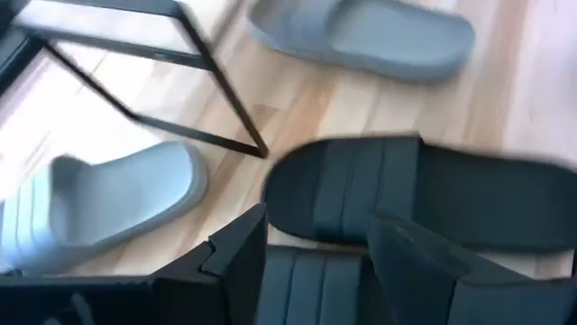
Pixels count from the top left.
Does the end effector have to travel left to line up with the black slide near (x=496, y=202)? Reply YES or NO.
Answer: NO.
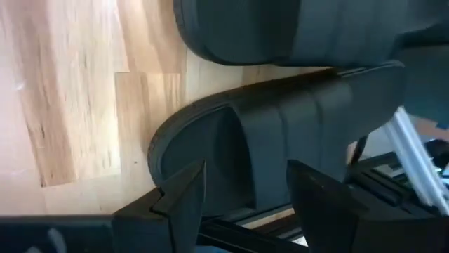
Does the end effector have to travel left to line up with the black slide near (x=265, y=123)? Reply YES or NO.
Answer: NO.
